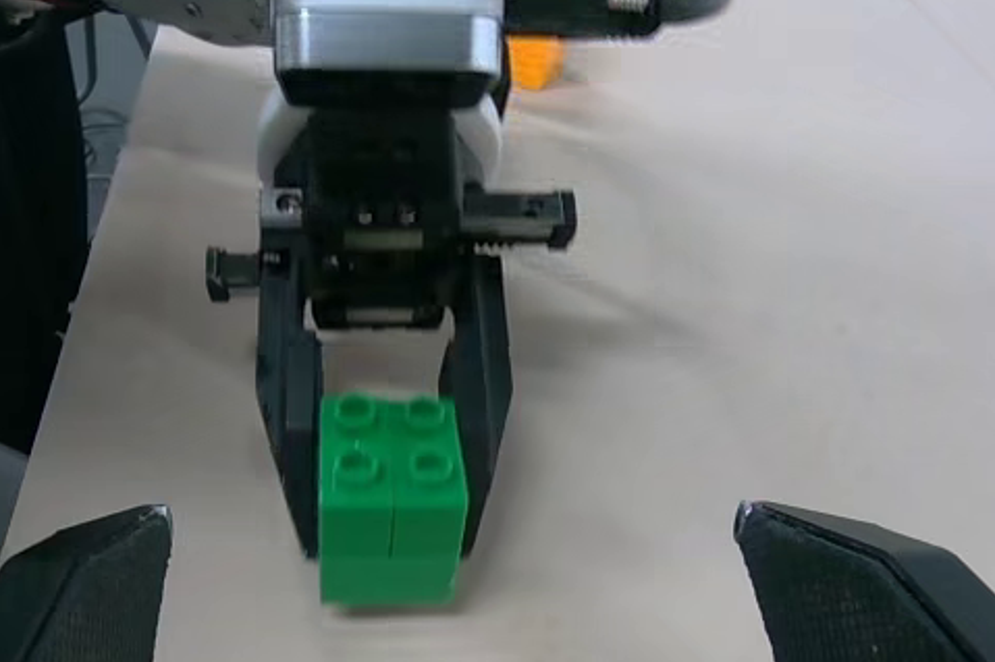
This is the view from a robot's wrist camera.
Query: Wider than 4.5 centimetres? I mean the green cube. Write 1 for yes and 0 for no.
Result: 0
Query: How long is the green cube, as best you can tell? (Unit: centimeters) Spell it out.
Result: five centimetres
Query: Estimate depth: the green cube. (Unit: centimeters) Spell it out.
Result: seventeen centimetres
